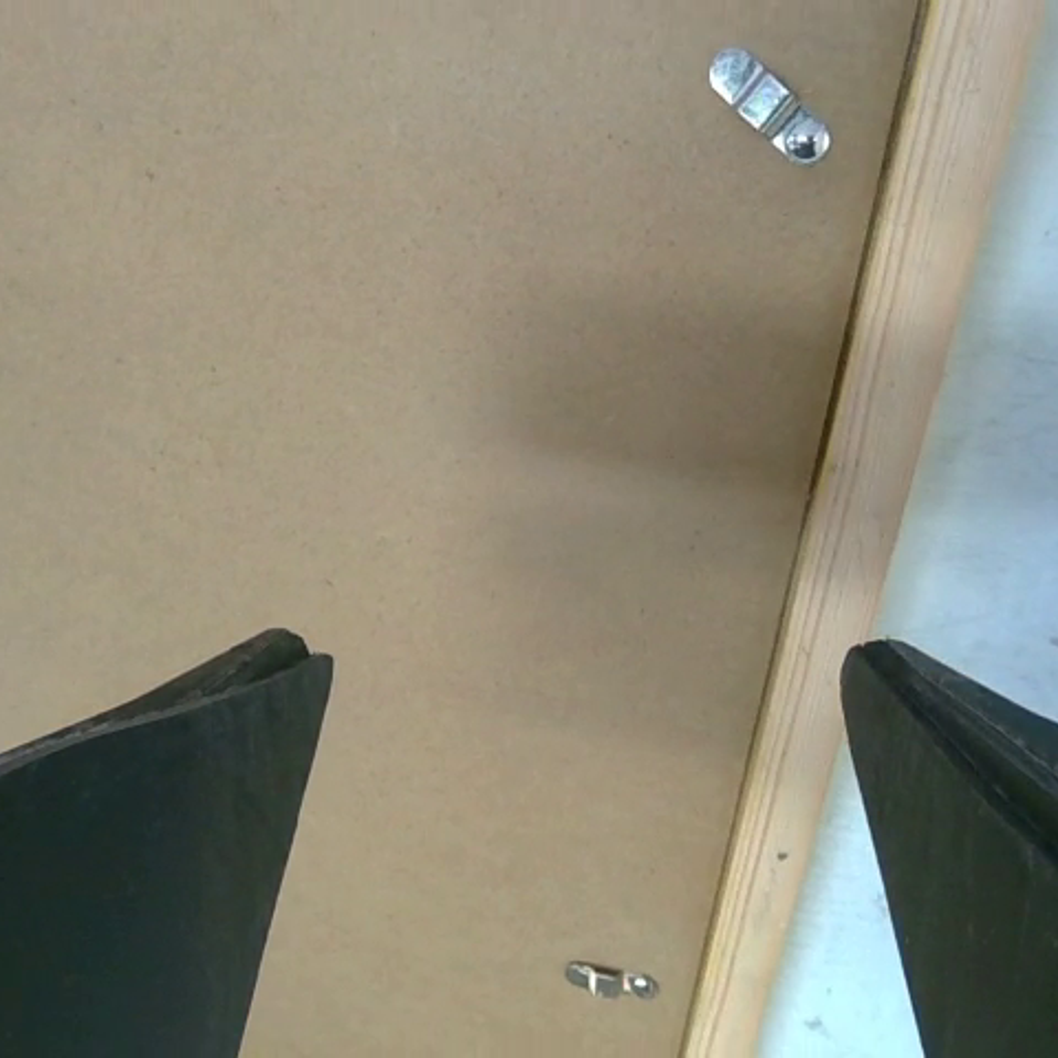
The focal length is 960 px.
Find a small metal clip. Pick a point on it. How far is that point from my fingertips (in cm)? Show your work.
Where the fingertips would meet: at (577, 645), depth ≈ 14.9 cm
Small metal clip: at (743, 82), depth ≈ 16.1 cm
Ahead = object depth − fingertip depth = 16.1 − 14.9 = 1.2 cm
Right of the fingertips ≈ 2.8 cm
Down from the fingertips ≈ -9.3 cm
Distance = √(ahead² + right² + down²) = √(1.2² + 2.8² + (-9.3)²) = 9.8 cm
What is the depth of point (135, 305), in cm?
21.1
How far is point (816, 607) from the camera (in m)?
0.194
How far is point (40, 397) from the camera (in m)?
0.225
